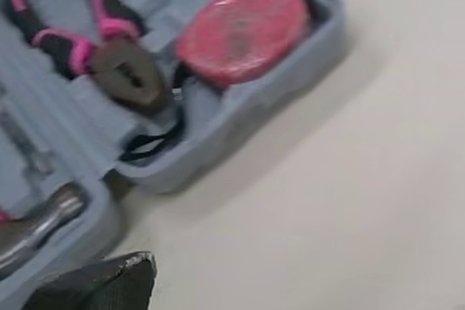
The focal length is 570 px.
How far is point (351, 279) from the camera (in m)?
0.191
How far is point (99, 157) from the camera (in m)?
0.230
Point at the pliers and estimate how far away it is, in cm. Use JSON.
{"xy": [120, 66], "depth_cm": 25.5}
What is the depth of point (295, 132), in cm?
22.9
